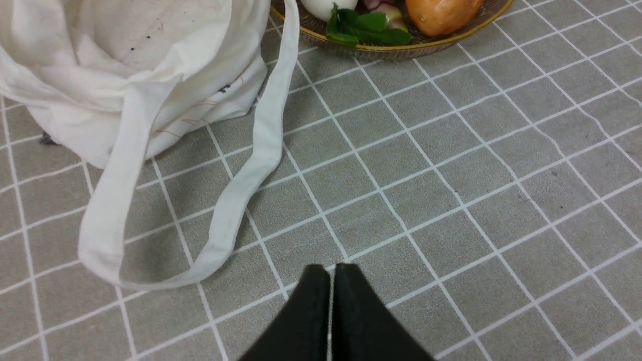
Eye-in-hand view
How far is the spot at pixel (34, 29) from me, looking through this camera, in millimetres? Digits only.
316
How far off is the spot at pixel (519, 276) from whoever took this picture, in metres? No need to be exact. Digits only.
0.31
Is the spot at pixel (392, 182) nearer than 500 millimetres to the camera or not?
yes
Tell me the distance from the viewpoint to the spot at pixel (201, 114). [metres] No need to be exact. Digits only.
0.35
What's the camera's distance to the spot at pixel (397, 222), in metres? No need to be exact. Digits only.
0.32
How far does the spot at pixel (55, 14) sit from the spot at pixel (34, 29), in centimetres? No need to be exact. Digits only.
2
